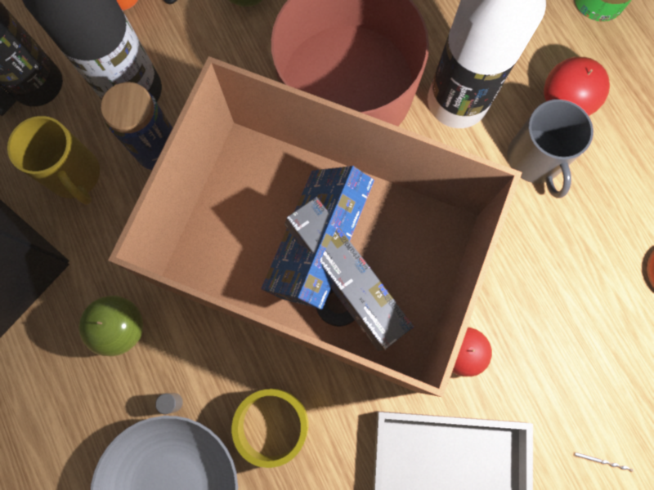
How far is the pot at x=353, y=53 from me, looking through this camera? Give it in centimetres. Approximately 87.3 centimeters.
Depth of the cylinder at x=168, y=403 from the viewer? Give it in centimetres. 73.4 centimeters.
Please tell me the depth of the mug at x=46, y=150 as seen from the camera. Give it in centimetres. Close to 81.7 centimeters.
If you measured from the camera, would pixel x=447, y=113 or pixel x=377, y=336 be closer? It looks like pixel x=377, y=336 is nearer.
i need the depth for pixel x=422, y=51
Give it in centimetres. Roughly 78.3 centimeters.
how far away is pixel x=645, y=463 from the camera in this shot
Give it in centimetres. 75.2 centimeters or so.
